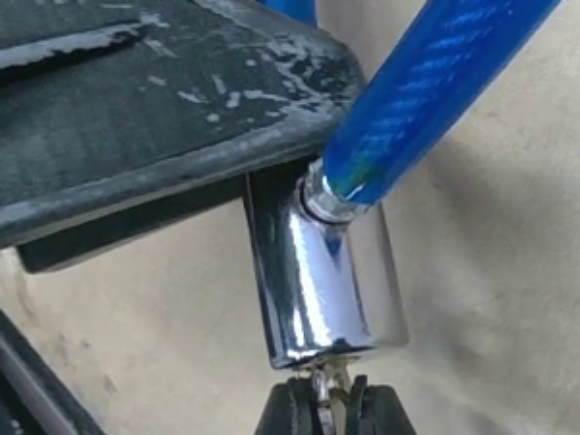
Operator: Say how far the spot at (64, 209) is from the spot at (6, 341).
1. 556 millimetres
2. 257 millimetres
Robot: 2. 257 millimetres
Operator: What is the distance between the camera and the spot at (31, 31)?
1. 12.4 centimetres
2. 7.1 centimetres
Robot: 1. 12.4 centimetres
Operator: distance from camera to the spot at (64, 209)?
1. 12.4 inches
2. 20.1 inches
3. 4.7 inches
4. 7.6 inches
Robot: 3. 4.7 inches
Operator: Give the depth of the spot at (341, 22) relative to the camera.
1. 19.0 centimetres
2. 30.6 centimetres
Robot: 1. 19.0 centimetres
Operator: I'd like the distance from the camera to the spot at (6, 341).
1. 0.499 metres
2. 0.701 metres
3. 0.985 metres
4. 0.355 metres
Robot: 4. 0.355 metres
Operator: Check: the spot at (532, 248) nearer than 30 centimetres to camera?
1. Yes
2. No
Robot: 1. Yes
